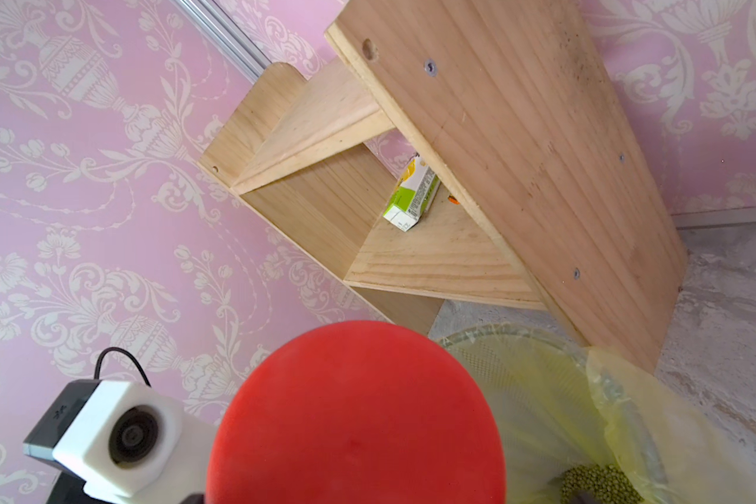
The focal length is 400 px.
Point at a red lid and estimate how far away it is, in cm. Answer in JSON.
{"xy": [358, 464], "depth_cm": 8.4}
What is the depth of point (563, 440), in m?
0.396
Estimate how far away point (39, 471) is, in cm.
57.6
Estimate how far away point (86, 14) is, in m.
0.586
